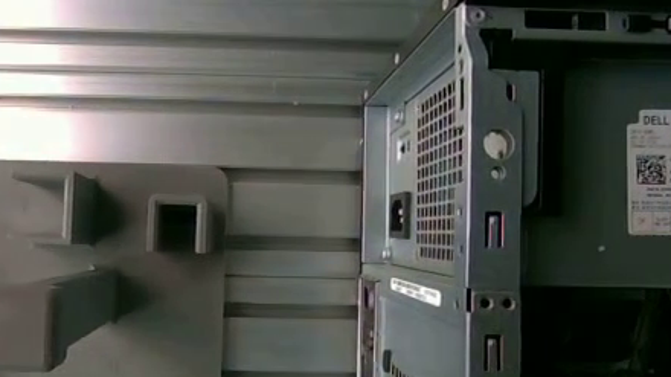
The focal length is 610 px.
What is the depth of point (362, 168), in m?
0.357
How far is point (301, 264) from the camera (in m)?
0.357
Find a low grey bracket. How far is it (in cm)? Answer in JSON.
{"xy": [29, 322], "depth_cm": 20.9}
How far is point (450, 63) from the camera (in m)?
0.245
